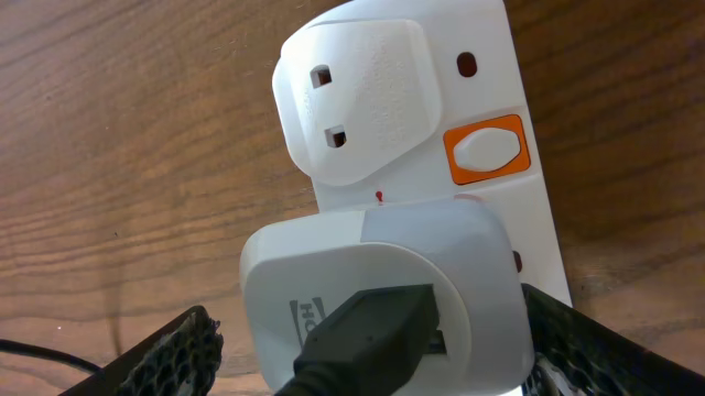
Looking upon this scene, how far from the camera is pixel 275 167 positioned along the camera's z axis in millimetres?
147

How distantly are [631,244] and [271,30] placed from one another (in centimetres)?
14.5

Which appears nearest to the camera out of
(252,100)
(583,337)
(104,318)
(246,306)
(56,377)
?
(583,337)

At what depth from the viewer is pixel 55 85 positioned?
18.6 centimetres

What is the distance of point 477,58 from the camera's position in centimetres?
9.5

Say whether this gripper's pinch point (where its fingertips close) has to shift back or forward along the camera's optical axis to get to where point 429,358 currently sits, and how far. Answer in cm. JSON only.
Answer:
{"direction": "back", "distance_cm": 2.2}

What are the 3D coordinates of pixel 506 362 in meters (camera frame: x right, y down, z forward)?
(0.031, 0.033, 0.071)

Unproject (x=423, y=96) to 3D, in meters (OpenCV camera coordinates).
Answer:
(0.020, -0.027, 0.095)

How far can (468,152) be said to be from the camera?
0.10 m

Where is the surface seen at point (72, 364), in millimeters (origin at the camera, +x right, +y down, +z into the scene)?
(-140, 85, 179)

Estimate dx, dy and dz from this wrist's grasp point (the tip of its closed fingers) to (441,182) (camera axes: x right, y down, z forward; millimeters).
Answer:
(26, -39, 5)

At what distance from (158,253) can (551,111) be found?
17.9 centimetres

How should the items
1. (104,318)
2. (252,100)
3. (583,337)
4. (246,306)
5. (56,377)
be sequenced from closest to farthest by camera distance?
(583,337) → (246,306) → (252,100) → (104,318) → (56,377)

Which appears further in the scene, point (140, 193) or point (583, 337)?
point (140, 193)

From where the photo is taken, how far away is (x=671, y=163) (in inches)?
4.01

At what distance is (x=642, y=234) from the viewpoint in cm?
10.6

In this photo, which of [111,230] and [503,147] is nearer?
[503,147]

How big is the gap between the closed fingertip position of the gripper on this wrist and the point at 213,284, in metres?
0.10

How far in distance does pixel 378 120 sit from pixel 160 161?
0.390ft

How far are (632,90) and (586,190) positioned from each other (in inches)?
1.23

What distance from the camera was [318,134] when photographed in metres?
0.11

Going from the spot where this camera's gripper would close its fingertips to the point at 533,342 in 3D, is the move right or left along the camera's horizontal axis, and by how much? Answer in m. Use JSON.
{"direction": "right", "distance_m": 0.038}

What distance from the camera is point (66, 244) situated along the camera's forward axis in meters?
0.20

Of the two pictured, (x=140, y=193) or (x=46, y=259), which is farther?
(x=46, y=259)

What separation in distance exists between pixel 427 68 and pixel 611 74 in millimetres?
58

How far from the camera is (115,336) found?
0.19 meters

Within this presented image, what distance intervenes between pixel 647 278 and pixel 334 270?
9.9 cm
